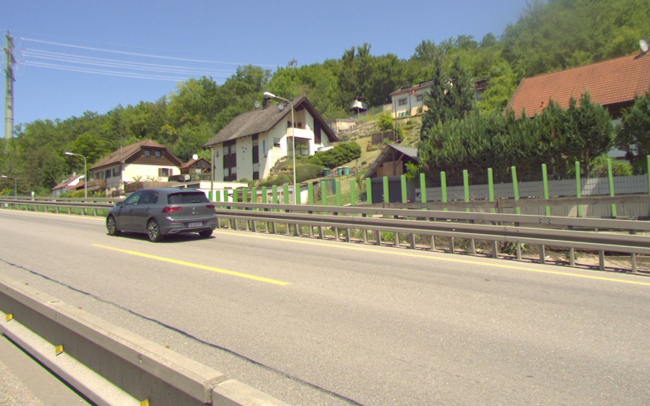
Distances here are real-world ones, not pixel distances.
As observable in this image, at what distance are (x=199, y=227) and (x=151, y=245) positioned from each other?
1806 mm

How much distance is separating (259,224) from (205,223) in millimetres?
4974

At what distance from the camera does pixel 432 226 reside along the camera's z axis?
10.2 metres

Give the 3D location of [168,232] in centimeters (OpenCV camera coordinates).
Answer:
(-402, 73, 1197)

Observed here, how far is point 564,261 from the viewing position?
8.85m

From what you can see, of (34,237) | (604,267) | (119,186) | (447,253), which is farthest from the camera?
(119,186)

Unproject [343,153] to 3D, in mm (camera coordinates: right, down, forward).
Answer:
(2306, -5722, 54048)

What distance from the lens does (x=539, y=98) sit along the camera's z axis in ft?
101

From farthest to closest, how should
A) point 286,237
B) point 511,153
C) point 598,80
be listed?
point 598,80 > point 511,153 > point 286,237

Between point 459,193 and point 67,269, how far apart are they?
15884 mm

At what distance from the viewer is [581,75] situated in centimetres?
3036

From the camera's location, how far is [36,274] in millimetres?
8435

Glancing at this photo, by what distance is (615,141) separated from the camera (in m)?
16.1

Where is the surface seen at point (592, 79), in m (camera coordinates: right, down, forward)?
(17.70, -7.94, 29.12)

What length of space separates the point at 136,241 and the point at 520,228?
33.4 feet

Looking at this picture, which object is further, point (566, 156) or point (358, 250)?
point (566, 156)

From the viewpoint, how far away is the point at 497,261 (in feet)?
30.1

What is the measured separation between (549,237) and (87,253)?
402 inches

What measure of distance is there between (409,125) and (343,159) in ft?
51.8

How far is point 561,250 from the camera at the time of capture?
949 cm

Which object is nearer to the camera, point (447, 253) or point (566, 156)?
point (447, 253)

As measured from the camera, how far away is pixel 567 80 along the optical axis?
30.7 meters

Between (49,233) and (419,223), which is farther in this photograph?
(49,233)
